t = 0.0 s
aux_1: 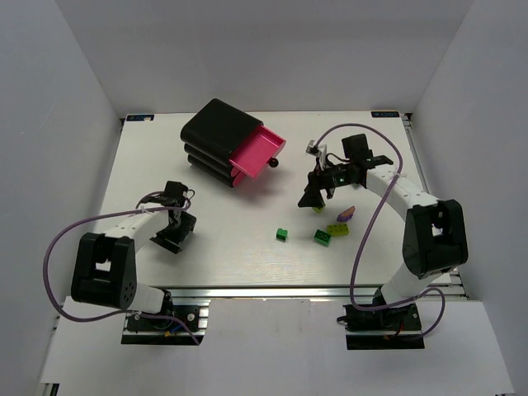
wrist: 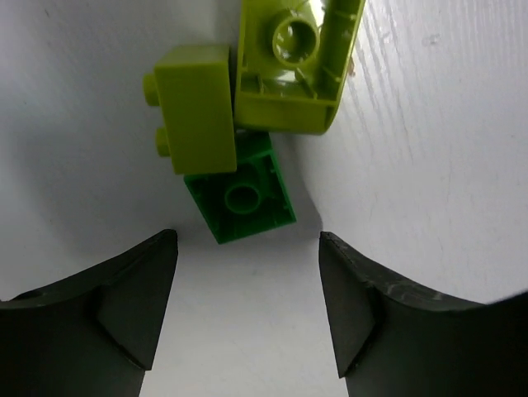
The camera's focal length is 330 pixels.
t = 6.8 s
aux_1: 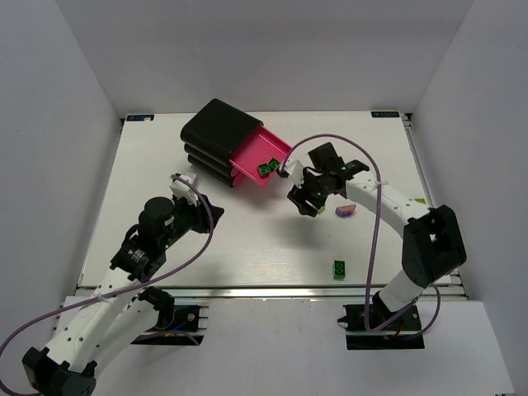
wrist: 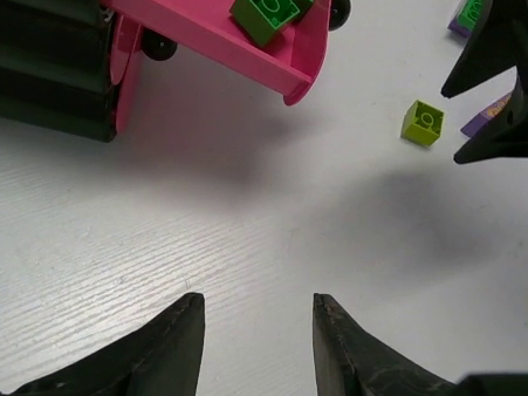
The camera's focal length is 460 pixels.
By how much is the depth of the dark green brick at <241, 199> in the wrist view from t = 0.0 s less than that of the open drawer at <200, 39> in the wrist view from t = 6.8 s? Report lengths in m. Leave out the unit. 0.145
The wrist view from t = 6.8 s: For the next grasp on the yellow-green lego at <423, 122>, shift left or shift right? right
